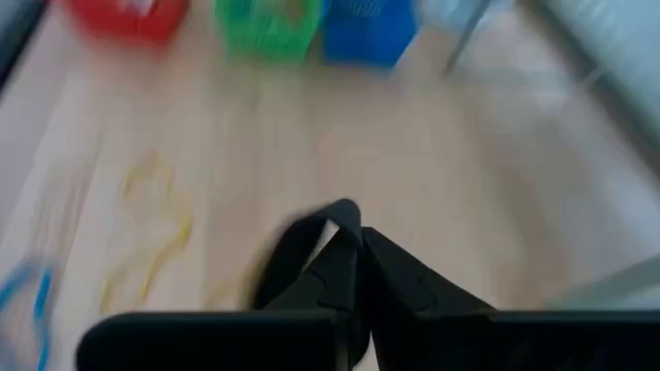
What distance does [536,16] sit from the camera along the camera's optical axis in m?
0.575

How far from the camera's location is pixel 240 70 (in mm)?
375

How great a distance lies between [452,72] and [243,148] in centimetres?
29.8

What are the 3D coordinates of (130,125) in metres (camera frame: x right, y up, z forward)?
(-0.186, 0.056, 0.310)

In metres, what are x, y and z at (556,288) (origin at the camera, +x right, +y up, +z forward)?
(0.199, -0.091, 0.293)

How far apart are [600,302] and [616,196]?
0.465 ft

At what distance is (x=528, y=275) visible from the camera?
0.970 feet

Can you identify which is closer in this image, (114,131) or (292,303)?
(292,303)

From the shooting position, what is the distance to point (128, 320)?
3.4 centimetres

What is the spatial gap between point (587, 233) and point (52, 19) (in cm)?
61.5

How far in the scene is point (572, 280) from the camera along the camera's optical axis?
0.301 m

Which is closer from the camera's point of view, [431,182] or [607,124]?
[431,182]

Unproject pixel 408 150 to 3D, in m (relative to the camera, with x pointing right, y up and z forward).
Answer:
(0.082, 0.037, 0.354)

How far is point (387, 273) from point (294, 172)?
245mm

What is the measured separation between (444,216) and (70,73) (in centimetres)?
39.3

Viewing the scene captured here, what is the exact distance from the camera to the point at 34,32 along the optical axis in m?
0.355

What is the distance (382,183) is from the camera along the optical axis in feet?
1.062

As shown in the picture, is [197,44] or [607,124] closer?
[197,44]

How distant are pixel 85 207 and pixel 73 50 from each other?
199mm

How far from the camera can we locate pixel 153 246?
25.4 cm

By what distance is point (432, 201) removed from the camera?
12.69 inches

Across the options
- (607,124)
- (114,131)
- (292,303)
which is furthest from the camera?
(607,124)

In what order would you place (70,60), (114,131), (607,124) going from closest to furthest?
(114,131)
(70,60)
(607,124)
